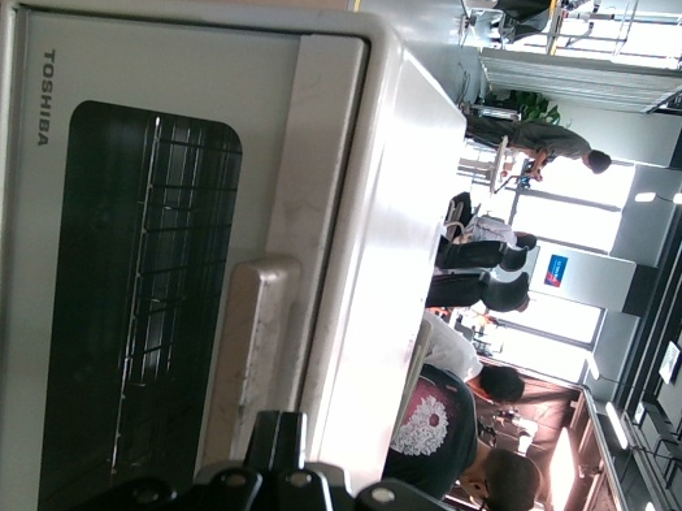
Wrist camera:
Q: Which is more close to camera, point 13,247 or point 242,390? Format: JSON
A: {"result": "point 242,390"}
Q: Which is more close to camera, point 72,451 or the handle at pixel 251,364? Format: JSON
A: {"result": "handle at pixel 251,364"}
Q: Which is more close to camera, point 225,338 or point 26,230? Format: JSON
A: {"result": "point 225,338"}
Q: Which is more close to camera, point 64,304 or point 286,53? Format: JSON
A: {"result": "point 286,53"}
